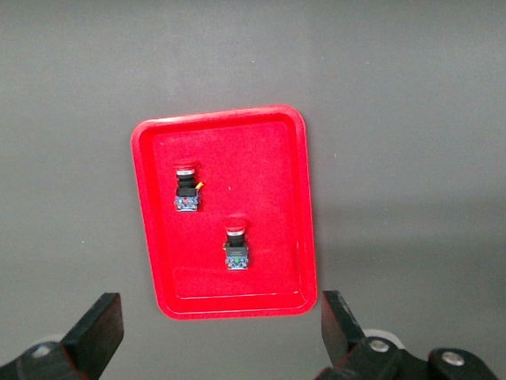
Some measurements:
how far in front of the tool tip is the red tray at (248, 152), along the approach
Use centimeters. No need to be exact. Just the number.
38

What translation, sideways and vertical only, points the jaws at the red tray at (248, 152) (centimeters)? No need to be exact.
right: 2; up: 8

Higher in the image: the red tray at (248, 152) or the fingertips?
the red tray at (248, 152)

